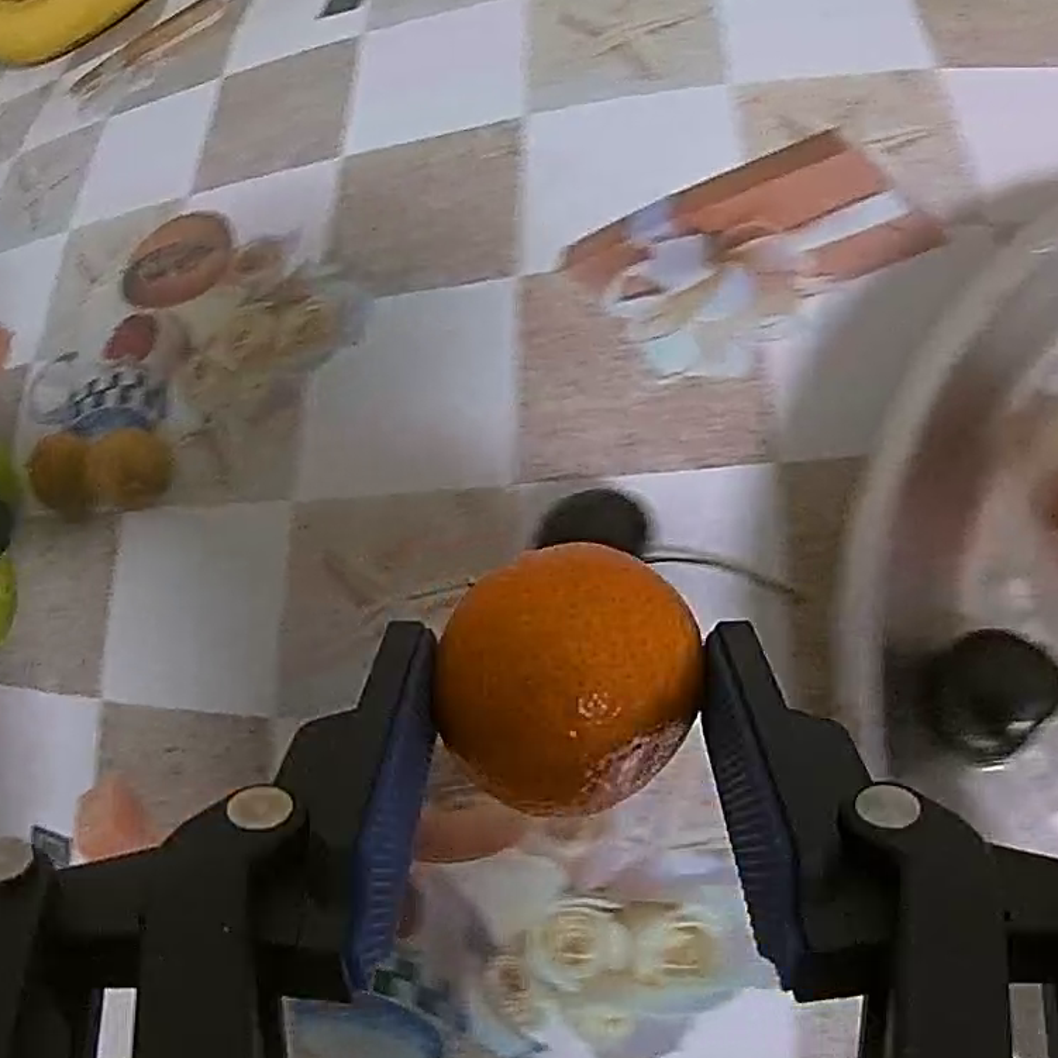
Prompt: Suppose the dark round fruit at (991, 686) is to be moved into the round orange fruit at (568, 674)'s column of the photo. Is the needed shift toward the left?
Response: yes

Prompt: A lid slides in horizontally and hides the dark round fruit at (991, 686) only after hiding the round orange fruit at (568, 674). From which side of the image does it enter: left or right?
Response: left

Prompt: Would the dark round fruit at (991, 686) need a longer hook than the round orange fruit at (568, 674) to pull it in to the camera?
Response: yes

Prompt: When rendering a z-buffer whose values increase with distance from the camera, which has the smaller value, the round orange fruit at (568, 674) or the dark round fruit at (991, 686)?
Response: the round orange fruit

